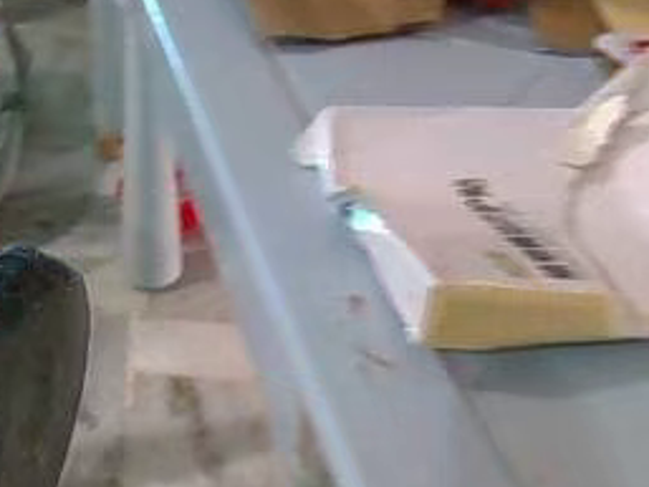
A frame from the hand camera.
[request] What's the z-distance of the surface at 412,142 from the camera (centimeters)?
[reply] 30 cm
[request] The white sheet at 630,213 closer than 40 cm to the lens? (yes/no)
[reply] yes
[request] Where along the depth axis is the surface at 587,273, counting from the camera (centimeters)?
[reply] 25 cm
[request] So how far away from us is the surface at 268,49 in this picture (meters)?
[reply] 0.39 m
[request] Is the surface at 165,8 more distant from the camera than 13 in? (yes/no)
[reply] yes
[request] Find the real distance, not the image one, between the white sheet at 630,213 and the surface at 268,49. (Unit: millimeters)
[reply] 163 mm
